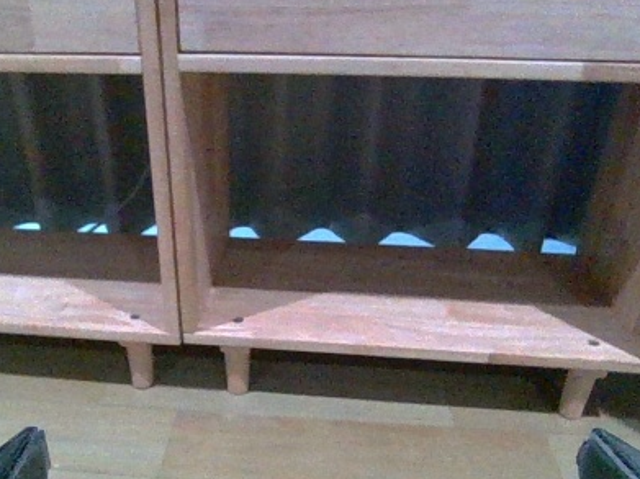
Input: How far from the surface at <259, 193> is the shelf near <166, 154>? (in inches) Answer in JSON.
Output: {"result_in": 13}
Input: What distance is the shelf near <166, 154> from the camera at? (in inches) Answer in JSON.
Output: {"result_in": 29}
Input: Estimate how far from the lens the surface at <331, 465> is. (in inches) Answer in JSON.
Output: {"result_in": 32}
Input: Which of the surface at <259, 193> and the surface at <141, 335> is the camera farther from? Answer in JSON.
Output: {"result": "surface at <259, 193>"}
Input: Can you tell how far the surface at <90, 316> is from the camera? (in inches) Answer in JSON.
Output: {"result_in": 35}
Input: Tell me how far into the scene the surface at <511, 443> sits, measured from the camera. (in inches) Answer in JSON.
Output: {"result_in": 34}
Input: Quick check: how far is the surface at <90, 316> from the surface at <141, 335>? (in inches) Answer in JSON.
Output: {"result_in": 4}
